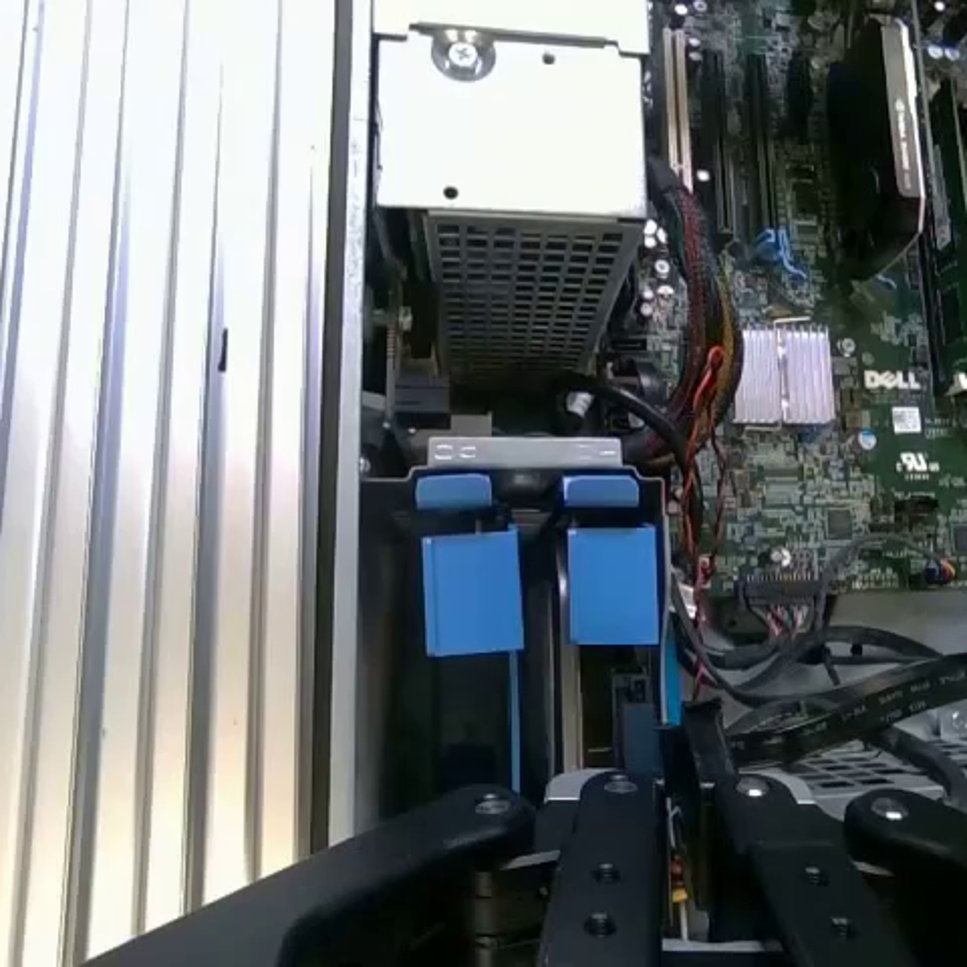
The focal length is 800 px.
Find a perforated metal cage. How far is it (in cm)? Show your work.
Location: (530, 287)
Edge pixels: (440, 298), (613, 306)
Size in pixels = sqrt((613 - 440)^2 + (306 - 298)^2) = 173 px
Real size: about 5.0 cm
Depth = focal length * real size / size in pixels = 800 * 5.0 / 173 = 23.1 cm
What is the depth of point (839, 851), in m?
0.090
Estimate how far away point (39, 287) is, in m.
0.318
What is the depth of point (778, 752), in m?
0.196
